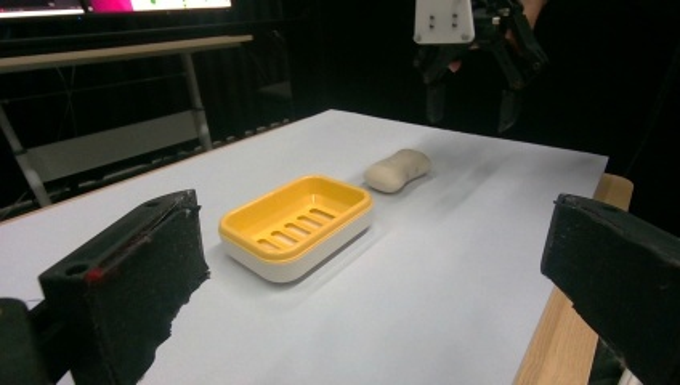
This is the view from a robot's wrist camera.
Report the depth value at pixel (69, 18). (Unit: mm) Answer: 1568 millimeters
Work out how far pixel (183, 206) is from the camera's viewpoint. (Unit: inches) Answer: 3.3 inches
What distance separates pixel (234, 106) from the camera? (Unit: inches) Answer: 89.8 inches
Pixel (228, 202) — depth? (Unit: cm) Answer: 41.2 centimeters
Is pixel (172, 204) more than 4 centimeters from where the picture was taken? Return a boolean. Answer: true
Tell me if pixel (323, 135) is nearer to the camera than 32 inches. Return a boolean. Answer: true
